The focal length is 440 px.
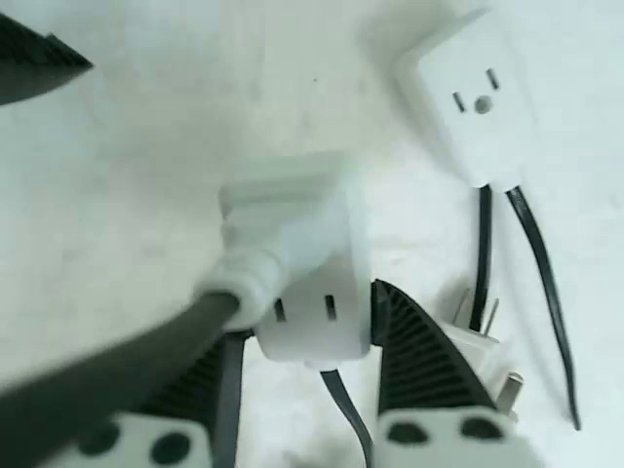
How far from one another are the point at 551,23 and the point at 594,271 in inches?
3.90

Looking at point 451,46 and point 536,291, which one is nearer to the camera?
point 451,46

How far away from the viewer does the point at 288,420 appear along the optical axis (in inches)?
7.23

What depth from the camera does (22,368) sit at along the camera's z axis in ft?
0.540

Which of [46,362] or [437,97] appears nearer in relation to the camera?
[437,97]

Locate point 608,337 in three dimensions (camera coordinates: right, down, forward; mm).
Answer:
(125, 45, 193)

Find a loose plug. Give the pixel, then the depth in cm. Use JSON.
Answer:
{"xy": [475, 336], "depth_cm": 16.4}

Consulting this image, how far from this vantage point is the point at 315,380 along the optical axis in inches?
7.08

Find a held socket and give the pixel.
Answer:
(303,283)

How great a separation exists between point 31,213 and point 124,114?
4.7cm

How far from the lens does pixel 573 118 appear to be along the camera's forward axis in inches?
6.37

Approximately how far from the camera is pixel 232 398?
0.298 ft

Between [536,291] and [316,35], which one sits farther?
[536,291]

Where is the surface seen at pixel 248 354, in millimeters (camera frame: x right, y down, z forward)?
(-29, 47, 173)

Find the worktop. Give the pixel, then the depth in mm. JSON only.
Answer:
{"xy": [147, 146], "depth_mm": 147}

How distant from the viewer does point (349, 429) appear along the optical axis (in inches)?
7.41

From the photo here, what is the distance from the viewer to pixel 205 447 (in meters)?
0.071

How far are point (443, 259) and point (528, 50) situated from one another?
79 mm

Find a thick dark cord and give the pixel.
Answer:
[118, 362]

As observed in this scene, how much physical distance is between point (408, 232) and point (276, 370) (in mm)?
76

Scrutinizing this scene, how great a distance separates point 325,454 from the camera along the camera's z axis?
0.189 m
